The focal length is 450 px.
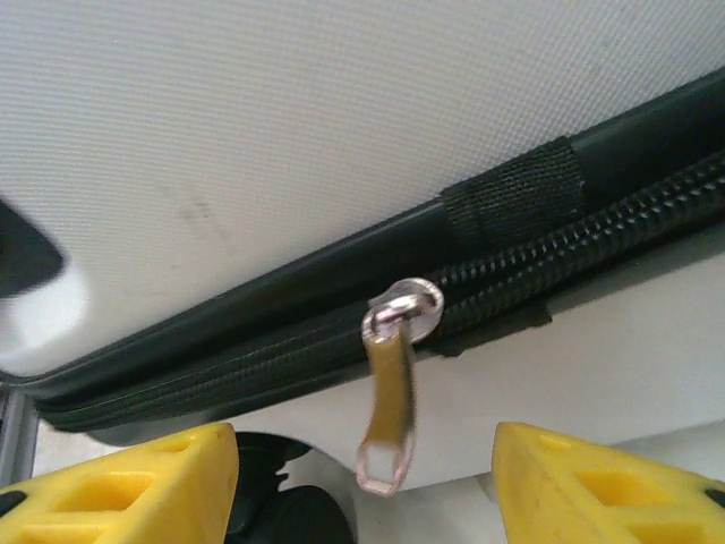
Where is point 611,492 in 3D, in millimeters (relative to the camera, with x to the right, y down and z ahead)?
(40, 35, 72)

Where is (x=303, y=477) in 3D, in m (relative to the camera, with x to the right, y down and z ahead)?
(-0.030, 0.101, 0.223)

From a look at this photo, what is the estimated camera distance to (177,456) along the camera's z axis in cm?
7.4

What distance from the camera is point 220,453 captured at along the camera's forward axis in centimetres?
8.3

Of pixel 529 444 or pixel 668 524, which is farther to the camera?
pixel 529 444

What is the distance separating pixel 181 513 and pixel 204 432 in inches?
0.71

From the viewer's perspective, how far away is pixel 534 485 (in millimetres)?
74

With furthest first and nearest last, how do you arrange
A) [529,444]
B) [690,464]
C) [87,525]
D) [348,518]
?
1. [348,518]
2. [690,464]
3. [529,444]
4. [87,525]

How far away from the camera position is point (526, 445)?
0.08 m

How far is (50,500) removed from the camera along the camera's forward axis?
0.06 m

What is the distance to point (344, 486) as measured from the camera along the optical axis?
0.21 meters

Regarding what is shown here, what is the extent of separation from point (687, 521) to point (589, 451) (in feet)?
0.06

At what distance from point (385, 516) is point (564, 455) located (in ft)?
0.45

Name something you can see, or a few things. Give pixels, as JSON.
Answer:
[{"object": "luggage", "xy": [283, 115]}]

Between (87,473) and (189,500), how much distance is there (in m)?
0.02

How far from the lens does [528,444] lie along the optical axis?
78 mm

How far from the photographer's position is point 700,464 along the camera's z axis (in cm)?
14.7

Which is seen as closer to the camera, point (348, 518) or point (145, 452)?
point (145, 452)
